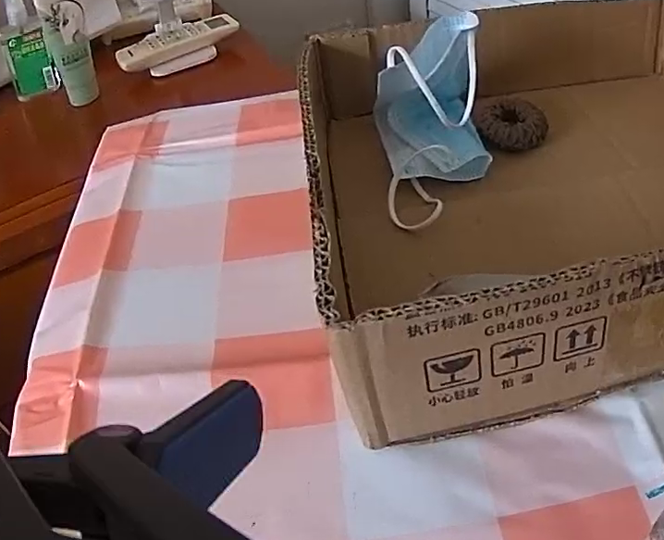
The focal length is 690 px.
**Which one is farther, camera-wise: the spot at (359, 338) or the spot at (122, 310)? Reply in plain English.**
I'd go with the spot at (122, 310).

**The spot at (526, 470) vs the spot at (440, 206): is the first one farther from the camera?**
no

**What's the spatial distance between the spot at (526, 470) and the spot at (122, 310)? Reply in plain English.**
About 21.4 centimetres apart.

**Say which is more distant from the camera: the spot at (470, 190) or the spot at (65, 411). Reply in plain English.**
The spot at (470, 190) is farther.

